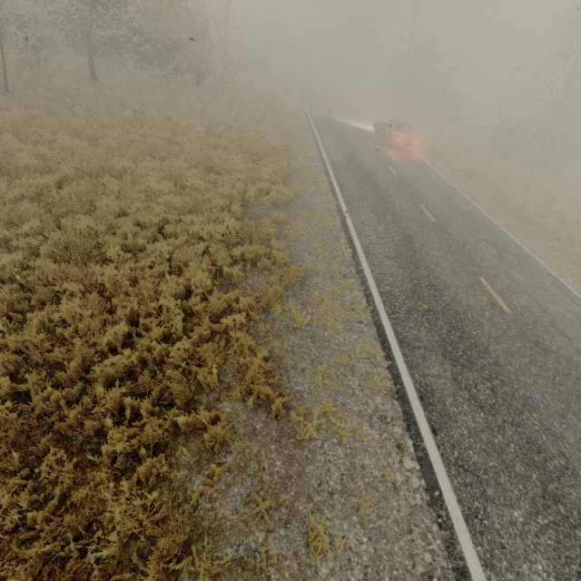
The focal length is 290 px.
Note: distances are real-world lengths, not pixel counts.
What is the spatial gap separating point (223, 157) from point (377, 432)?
11775 millimetres

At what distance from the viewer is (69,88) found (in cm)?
1639

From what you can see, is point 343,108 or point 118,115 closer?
point 118,115

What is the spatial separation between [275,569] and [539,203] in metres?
20.5

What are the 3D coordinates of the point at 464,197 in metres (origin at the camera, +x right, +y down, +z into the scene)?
(8.88, -4.75, 14.84)

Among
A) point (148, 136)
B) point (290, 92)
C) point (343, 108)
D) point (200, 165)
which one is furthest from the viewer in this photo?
point (290, 92)

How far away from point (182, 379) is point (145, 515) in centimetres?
188

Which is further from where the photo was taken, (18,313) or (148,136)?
(148,136)

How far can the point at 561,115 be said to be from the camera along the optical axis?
20.6 meters

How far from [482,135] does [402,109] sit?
1028 centimetres

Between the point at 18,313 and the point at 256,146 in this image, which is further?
the point at 256,146

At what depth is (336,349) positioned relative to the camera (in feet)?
19.8

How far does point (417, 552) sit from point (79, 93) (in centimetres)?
2254

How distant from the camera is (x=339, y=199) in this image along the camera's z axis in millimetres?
11695

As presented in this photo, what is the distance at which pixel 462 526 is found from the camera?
3928 mm

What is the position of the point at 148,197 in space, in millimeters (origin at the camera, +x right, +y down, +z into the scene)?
(-4631, -3033, 9469)

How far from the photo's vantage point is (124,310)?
5527 millimetres

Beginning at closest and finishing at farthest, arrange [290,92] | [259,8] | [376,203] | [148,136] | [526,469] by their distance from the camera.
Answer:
[526,469] → [376,203] → [148,136] → [290,92] → [259,8]

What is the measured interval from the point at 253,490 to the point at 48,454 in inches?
105

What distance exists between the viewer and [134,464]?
407 centimetres

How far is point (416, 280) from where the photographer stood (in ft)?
26.7

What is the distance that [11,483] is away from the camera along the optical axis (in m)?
3.56

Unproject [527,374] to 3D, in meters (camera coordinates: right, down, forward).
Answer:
(5.00, 1.77, 6.11)
